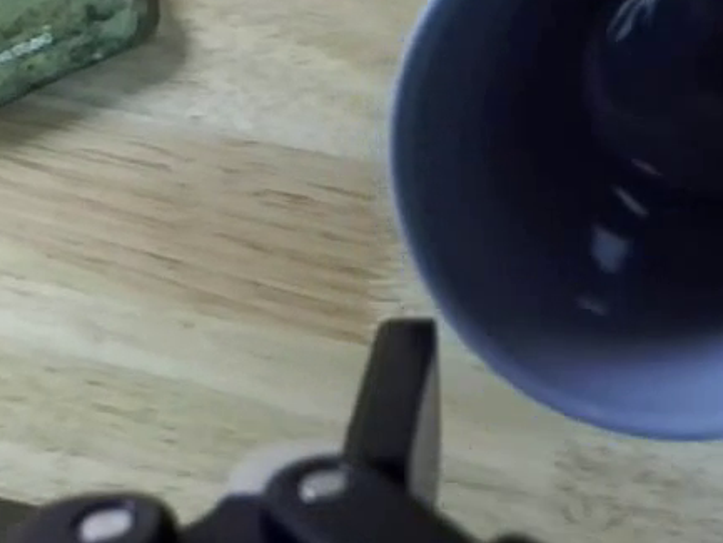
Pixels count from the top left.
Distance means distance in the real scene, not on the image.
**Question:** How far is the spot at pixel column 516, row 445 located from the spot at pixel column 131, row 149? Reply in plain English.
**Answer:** Straight-line distance, the spot at pixel column 516, row 445 to the spot at pixel column 131, row 149: 13.1 cm.

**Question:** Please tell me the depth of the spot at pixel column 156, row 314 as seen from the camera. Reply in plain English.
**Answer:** Along the camera's viewing axis, the spot at pixel column 156, row 314 is 35.5 cm out.

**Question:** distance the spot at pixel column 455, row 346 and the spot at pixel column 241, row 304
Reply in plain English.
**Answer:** Measured point to point, the spot at pixel column 455, row 346 and the spot at pixel column 241, row 304 are 6.0 cm apart.

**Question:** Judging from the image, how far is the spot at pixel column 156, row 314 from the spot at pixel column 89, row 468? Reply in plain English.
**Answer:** The straight-line distance between the spot at pixel column 156, row 314 and the spot at pixel column 89, row 468 is 5.5 cm.

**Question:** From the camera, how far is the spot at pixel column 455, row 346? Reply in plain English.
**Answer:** The z-distance from the camera to the spot at pixel column 455, row 346 is 32.9 cm.

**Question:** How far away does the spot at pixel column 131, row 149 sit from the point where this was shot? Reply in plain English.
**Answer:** Measured from the camera, the spot at pixel column 131, row 149 is 34.2 cm away.

